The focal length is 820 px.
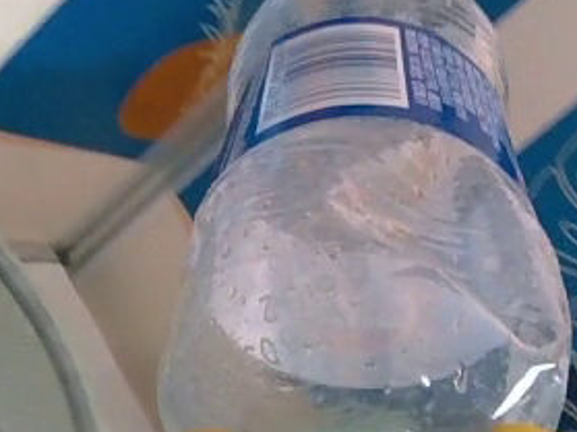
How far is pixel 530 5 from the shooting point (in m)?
0.76

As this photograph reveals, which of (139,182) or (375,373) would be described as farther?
(139,182)

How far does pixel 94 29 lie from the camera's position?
0.69m

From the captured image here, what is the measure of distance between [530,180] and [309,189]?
0.68 m

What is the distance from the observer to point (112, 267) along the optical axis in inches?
37.24

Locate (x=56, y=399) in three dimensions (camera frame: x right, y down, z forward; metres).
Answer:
(-0.090, 0.072, 0.330)

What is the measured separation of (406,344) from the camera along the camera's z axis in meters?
0.10

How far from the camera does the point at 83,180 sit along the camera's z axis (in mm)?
871

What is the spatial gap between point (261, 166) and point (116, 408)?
737 millimetres

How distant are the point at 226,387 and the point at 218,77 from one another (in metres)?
0.77

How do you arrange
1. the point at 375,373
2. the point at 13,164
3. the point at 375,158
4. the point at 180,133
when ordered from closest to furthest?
the point at 375,373 → the point at 375,158 → the point at 13,164 → the point at 180,133

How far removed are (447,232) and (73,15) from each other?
602mm

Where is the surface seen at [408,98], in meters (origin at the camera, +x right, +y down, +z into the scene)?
(0.019, -0.019, 0.127)

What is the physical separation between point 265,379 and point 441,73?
6.4 cm

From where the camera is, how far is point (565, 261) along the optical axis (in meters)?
0.73

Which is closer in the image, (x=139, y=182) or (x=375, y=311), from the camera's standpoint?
(x=375, y=311)

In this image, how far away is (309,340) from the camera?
0.10 metres

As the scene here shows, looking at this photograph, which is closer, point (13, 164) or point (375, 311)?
point (375, 311)

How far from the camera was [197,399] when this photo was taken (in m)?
0.11

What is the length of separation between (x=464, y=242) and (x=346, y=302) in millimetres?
20

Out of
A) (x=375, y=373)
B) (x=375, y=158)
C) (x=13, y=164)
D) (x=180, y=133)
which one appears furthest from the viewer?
(x=180, y=133)

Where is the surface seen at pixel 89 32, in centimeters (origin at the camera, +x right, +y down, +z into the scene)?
(-16.5, -15.4, 68.2)

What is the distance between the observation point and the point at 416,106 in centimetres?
12.6
